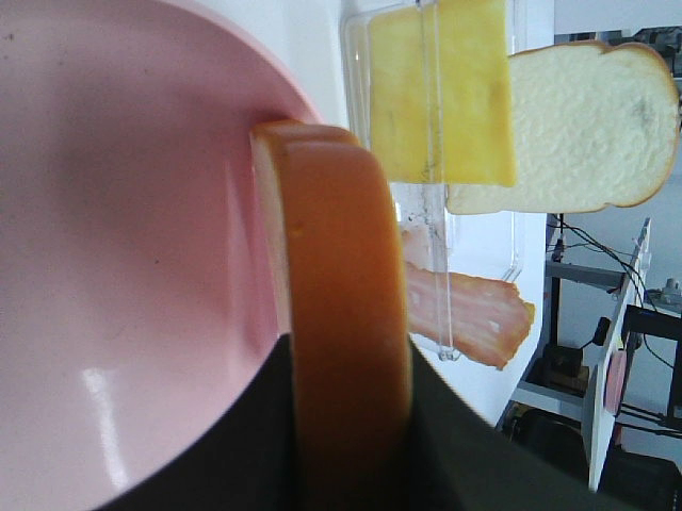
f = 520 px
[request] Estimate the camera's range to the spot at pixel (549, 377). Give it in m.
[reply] 3.878 meters
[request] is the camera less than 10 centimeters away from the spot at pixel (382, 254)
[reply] Yes
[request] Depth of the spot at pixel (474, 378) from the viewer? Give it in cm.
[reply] 50.3 centimeters
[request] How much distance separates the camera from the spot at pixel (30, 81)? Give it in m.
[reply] 0.135 meters
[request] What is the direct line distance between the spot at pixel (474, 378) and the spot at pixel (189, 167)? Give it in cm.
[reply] 40.3 centimeters
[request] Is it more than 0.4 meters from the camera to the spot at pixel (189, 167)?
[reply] No
